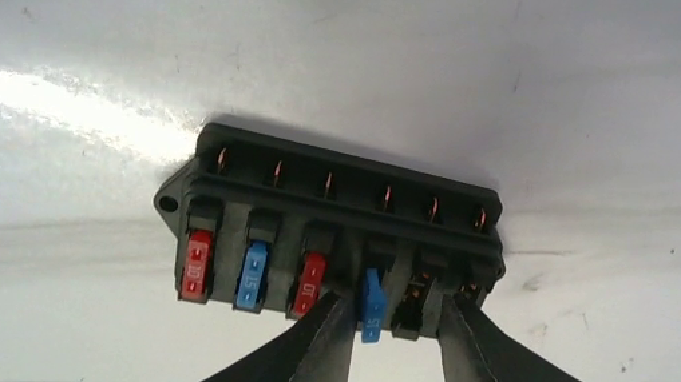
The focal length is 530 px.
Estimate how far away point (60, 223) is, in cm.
16.8
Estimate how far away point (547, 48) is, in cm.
15.0
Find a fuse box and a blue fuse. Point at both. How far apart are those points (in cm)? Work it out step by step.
Fuse box: at (278, 222), depth ≈ 14.2 cm
Blue fuse: at (256, 255), depth ≈ 13.9 cm
Difference in the image plane ≈ 1.0 cm
Depth difference = 14.2 − 13.9 = 0.3 cm
Distance = √(difference in the image plane² + depth difference²) = √(1.0² + 0.3²) = 1.0 cm
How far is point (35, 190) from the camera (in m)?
0.161
